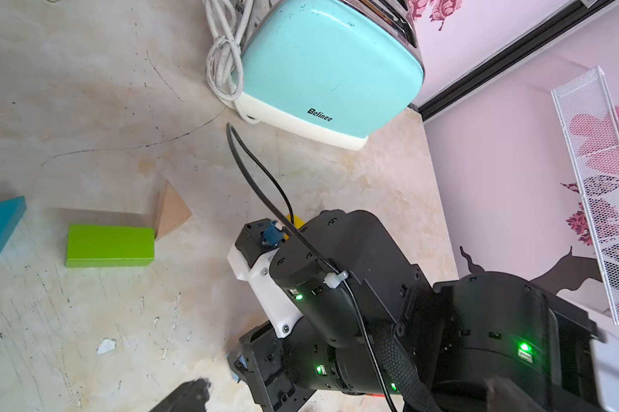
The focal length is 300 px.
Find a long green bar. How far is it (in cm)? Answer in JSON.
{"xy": [100, 246], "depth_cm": 25.1}
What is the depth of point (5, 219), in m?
0.218
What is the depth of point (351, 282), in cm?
15.2
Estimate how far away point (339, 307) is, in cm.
16.3
